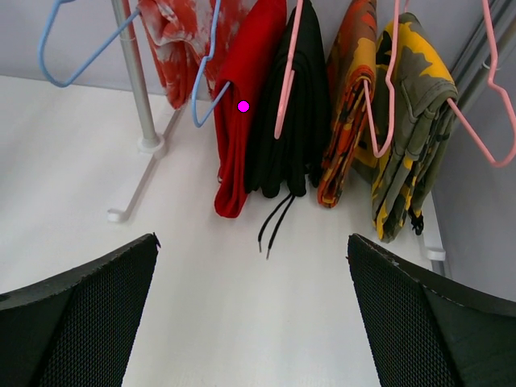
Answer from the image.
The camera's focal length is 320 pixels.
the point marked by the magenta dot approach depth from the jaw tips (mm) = 231
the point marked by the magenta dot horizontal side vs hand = left
